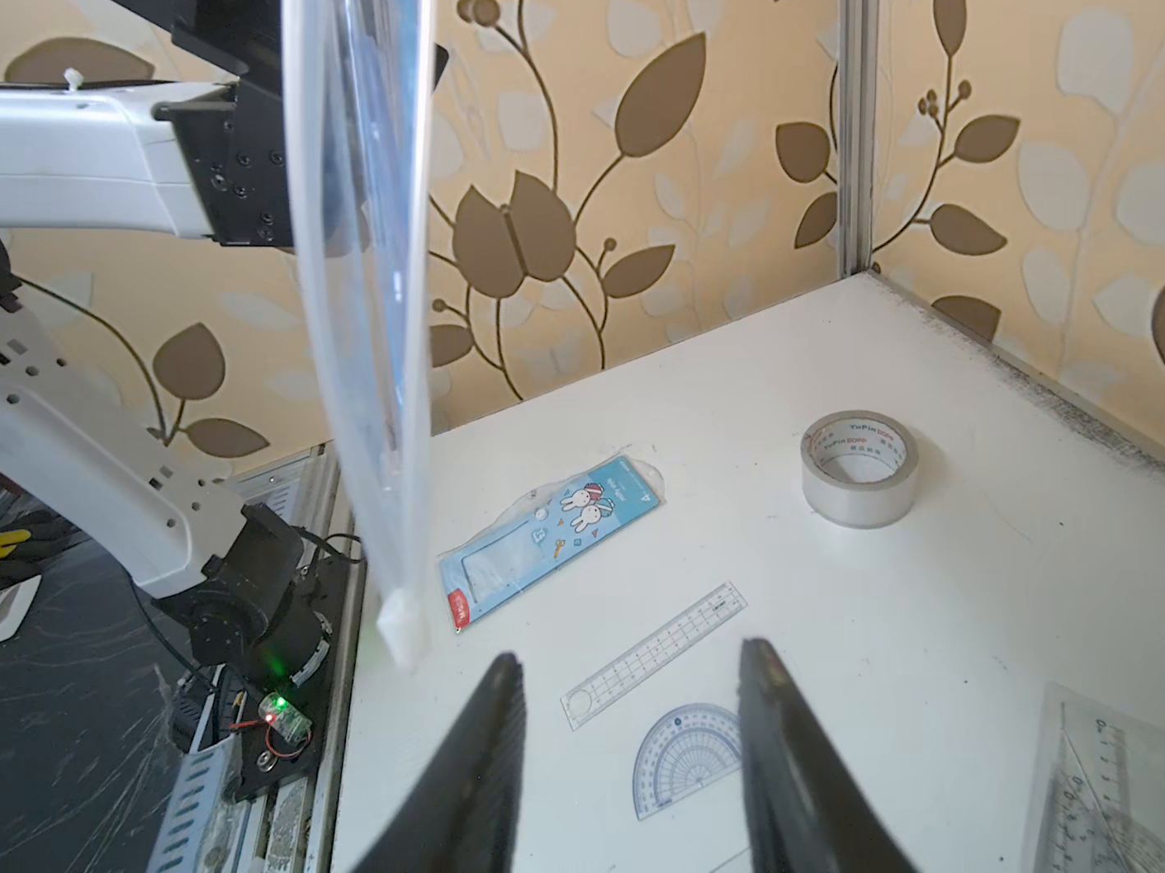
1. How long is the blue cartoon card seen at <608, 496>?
217 mm.
